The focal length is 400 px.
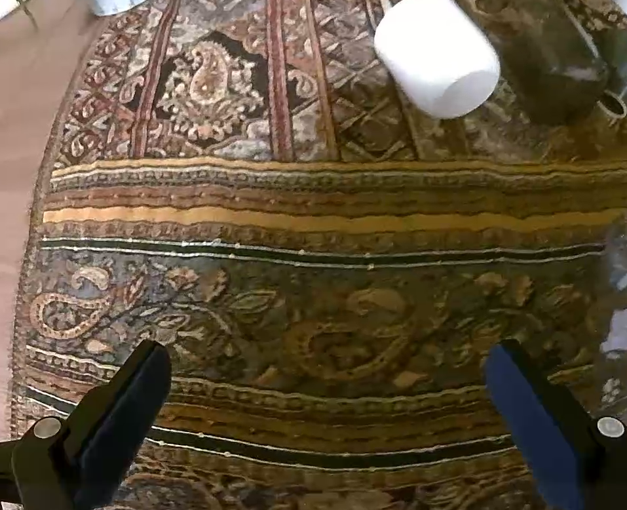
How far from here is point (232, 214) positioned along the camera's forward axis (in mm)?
230

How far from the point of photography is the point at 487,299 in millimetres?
202

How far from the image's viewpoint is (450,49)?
20.2 cm

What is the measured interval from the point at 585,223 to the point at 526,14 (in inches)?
5.85

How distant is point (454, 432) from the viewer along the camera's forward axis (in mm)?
178

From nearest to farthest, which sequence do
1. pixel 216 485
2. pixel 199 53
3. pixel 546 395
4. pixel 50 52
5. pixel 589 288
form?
pixel 546 395 → pixel 216 485 → pixel 589 288 → pixel 199 53 → pixel 50 52

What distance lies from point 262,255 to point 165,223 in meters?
0.065

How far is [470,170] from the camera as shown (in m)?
0.233

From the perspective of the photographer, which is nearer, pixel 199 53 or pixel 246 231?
pixel 246 231

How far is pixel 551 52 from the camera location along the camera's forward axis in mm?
200

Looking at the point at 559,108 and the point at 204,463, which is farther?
the point at 559,108

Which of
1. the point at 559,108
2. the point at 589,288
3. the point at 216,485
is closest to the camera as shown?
the point at 216,485

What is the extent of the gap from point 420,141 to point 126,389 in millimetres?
220

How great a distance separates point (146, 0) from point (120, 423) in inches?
16.40

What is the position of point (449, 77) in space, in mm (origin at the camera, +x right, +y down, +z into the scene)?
(77, -100, 204)

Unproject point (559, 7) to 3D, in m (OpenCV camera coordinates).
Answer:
(0.183, -0.181, 0.215)

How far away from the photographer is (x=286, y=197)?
0.763ft

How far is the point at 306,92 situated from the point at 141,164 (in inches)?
4.90

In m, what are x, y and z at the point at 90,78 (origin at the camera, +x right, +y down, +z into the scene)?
(-0.199, -0.151, 0.291)

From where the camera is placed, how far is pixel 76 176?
25.0cm

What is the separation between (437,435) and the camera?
0.584 feet

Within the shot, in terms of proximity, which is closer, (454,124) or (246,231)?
(246,231)

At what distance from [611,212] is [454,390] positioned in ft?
0.536
